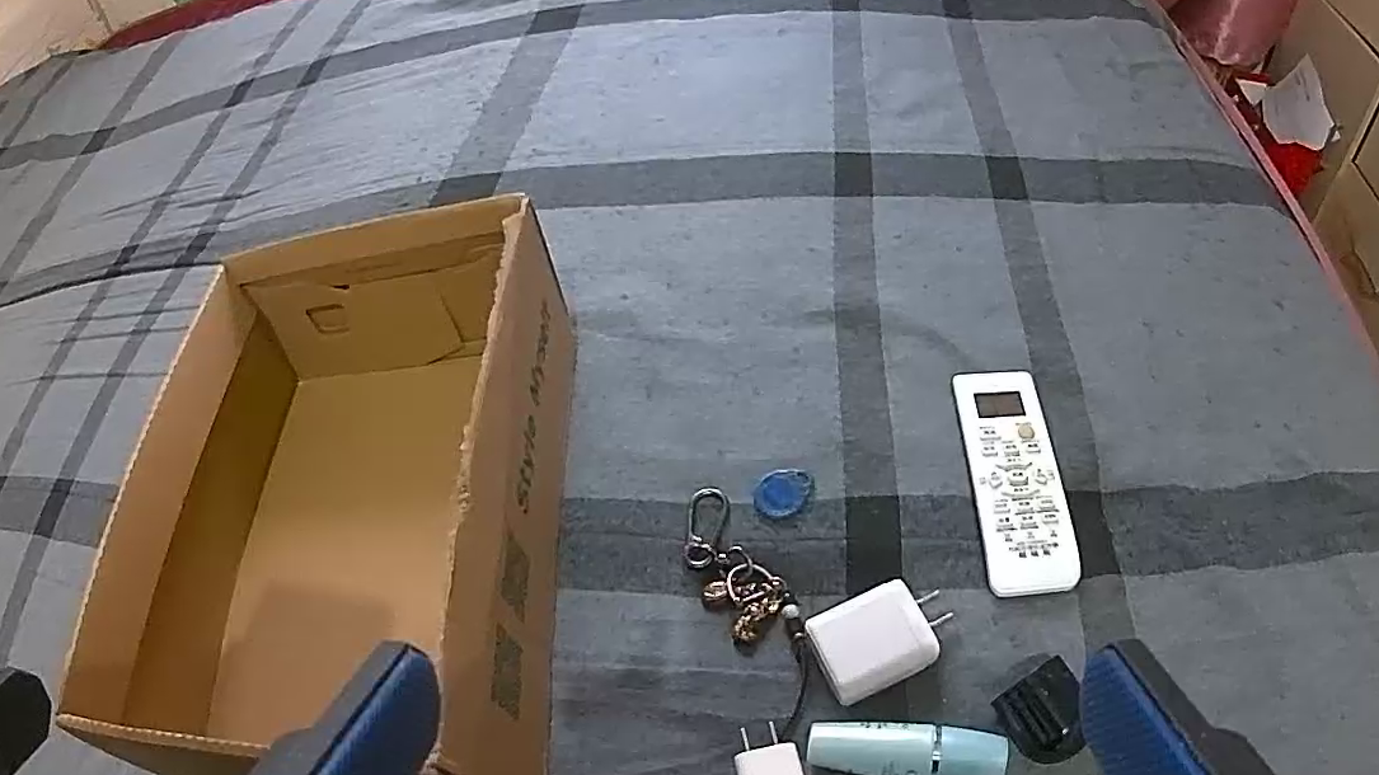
From this photo, how wide is the white charger at column 875, row 639? I need it in m. -> 0.05 meters.
Tell me the distance between the camera and the white remote control. I need it in m. -> 0.38 meters.
Can you tell how far the white charger at column 875, row 639 is from the camera? I need it in m. -> 0.34 meters.
